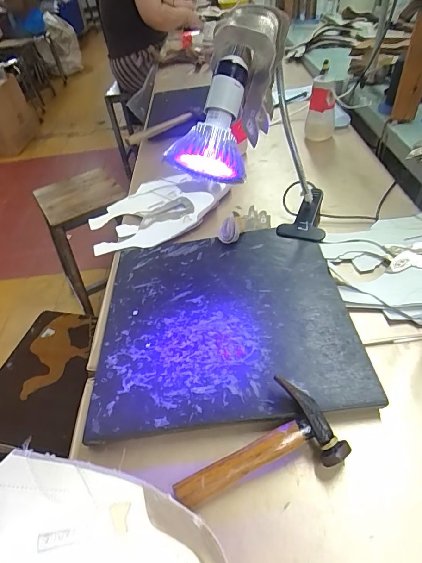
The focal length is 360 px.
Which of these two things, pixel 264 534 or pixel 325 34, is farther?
pixel 325 34

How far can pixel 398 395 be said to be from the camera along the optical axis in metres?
0.377

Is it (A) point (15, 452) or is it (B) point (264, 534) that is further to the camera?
(B) point (264, 534)

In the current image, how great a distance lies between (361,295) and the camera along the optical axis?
47.8 cm

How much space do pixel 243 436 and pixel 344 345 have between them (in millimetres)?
151

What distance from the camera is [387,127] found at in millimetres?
780

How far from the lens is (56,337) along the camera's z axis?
0.784 metres

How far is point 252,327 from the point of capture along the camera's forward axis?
0.435m

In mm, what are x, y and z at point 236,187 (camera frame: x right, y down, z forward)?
(52, -190, 723)

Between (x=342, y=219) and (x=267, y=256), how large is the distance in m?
0.171

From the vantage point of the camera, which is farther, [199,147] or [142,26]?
[142,26]

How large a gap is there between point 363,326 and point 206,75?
1.071 metres

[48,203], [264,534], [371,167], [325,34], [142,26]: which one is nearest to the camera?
[264,534]

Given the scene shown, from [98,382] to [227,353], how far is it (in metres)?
0.150

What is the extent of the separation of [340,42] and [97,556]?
151.5 cm

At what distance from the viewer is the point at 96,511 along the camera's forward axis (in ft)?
0.893

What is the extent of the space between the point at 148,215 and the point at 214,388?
1.293ft

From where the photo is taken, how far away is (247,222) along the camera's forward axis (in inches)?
22.60

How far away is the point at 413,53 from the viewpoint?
2.270 feet

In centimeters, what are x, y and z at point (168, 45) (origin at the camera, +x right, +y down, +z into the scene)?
(-18.7, -104.4, 157.8)

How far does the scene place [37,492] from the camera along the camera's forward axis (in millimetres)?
269

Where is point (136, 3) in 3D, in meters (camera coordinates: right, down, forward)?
(-0.328, -1.225, 1.577)

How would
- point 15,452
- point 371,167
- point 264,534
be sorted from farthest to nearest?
point 371,167, point 264,534, point 15,452
